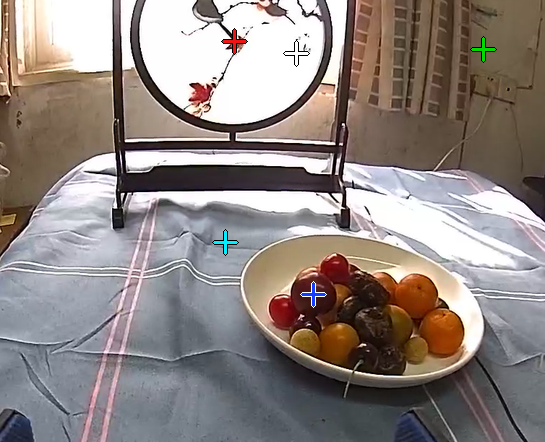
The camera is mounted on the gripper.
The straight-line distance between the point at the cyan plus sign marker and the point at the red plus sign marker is 12 inches.
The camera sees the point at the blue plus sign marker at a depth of 15 inches.
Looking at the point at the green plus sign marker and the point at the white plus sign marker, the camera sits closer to the point at the white plus sign marker.
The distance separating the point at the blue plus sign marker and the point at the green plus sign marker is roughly 54 inches.
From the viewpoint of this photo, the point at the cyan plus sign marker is 23 inches away.
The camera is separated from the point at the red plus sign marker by 24 inches.
